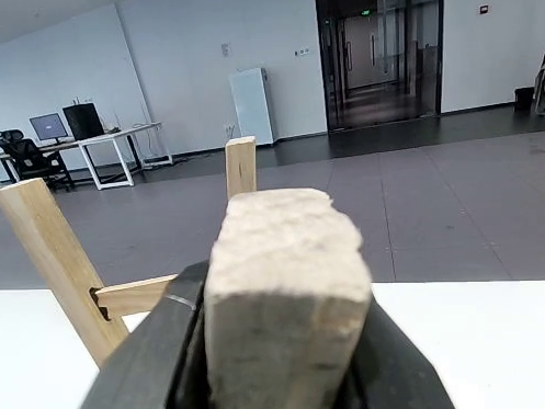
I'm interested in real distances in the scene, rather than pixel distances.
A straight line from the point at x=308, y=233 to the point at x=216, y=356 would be 3.0 cm long.
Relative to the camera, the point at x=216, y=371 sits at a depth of 5.8 cm.
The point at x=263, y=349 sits 5.7 cm from the camera.
